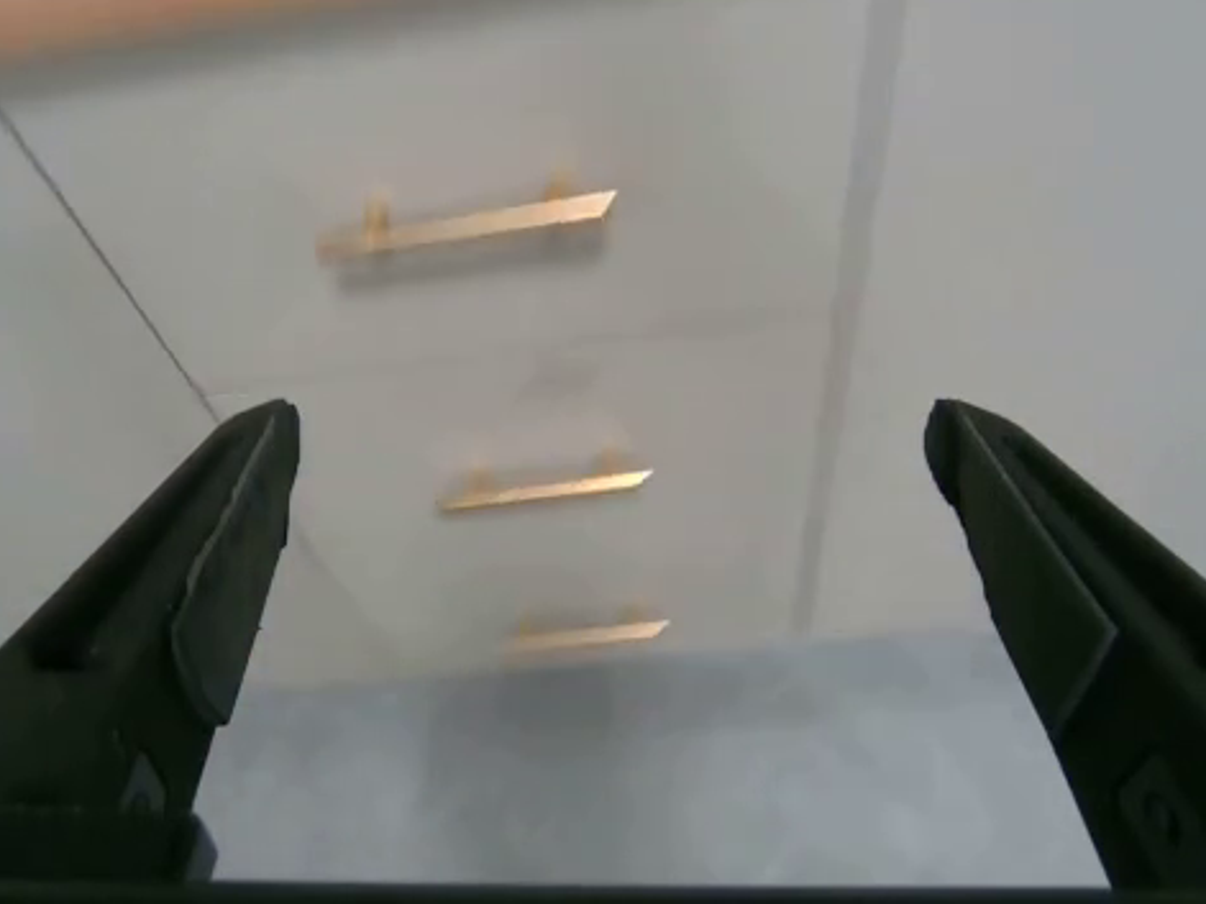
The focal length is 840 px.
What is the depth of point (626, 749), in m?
0.96
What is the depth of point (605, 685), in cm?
101.1
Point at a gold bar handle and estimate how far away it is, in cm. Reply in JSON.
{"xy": [626, 633], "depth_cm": 82.4}
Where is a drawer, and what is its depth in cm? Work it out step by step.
Location: (667, 93)
Endpoints: (89, 230), (852, 119)
Span in pixels = √((852 − 89)² + (230 − 119)²) = 771 px
Physical span ≈ 40.8 cm
Depth = focal length × physical span ÷ span in pixels = 840 × 40.8 ÷ 771 = 44.5 cm
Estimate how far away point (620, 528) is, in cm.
70.0
